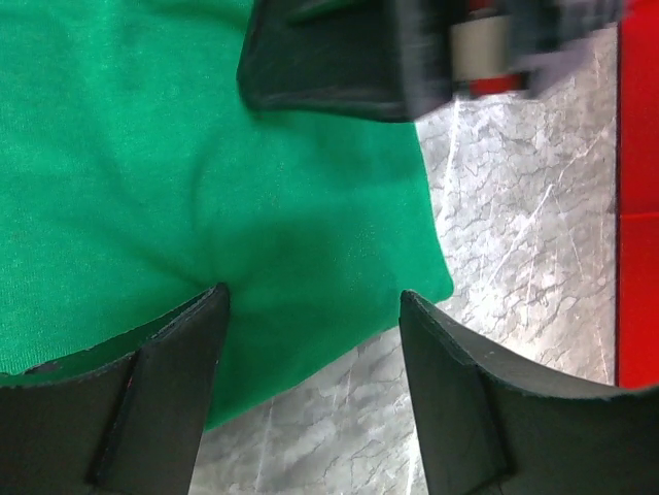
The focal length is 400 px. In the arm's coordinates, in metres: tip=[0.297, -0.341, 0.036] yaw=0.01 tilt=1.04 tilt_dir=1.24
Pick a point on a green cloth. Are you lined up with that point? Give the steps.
Green cloth: at (149, 193)
Where the gripper would land if it went straight down: (294, 296)
Error right in the picture ≈ -0.056 m
Error up in the picture ≈ 0.037 m
Picture right, in the arm's axes = (cos(yaw), sin(yaw)) = (cos(0.01), sin(0.01)) = (1.000, 0.010)
Picture up, in the arm's axes = (-sin(yaw), cos(yaw)) = (-0.010, 1.000)
Move = error right * picture right + error up * picture up = -0.056 * (1.000, 0.010) + 0.037 * (-0.010, 1.000) = (-0.056, 0.036) m
Target = tip + move = (0.297, -0.341) + (-0.056, 0.036) = (0.241, -0.305) m
Distance to move = sqrt((-0.056)^2 + 0.036^2) = 0.067 m
Lined up (within 0.02 m)? 0.067 >= 0.02, so no
